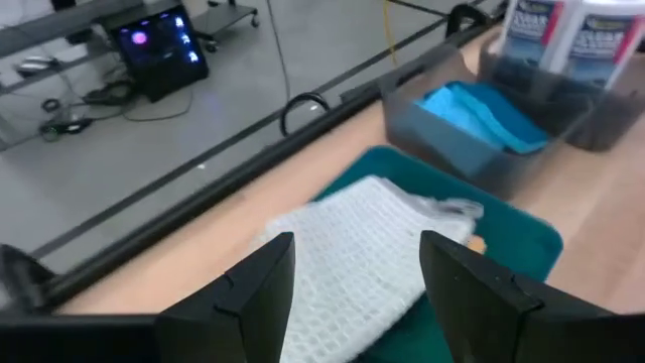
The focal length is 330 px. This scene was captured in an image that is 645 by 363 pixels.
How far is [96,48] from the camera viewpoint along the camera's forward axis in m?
2.043

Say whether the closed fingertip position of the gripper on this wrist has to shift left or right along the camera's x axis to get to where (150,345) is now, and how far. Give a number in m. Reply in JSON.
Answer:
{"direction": "left", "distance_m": 0.030}

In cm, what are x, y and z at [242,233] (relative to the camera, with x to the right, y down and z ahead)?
(-9.3, 5.5, 36.7)

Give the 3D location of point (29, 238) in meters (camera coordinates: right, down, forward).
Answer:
(-1.352, 0.245, 1.478)

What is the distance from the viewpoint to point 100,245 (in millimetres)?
1404

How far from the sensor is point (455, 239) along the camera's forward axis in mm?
222

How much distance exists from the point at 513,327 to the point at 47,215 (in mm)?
2044

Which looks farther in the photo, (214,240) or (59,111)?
(59,111)

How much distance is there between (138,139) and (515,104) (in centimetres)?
199.6

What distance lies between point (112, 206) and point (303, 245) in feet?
5.503

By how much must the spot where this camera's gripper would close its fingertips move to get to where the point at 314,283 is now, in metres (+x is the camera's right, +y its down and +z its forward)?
(-0.016, 0.040, 0.087)

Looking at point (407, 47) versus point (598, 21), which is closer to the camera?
point (598, 21)

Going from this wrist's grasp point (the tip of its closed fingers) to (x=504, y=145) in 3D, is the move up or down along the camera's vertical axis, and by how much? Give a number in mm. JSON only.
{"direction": "up", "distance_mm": 59}

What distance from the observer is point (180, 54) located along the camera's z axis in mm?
2147

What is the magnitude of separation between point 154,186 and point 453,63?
5.146 ft

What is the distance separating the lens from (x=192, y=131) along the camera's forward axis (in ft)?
6.204

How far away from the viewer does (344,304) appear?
0.187m

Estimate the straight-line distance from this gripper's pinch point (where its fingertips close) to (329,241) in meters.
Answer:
0.116

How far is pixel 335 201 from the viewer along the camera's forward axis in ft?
0.880

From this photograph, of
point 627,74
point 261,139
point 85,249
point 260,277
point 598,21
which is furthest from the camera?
point 261,139

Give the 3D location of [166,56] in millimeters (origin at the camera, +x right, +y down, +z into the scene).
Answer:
(-1021, -825, 2090)

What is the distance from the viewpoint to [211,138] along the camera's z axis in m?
1.830

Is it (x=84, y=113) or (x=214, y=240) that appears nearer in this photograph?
(x=214, y=240)

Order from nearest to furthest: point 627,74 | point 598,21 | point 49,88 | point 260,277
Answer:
point 260,277, point 598,21, point 627,74, point 49,88

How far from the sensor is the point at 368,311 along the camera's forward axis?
18.3 centimetres

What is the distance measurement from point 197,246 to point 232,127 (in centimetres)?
161.6

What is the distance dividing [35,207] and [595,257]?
2142 mm
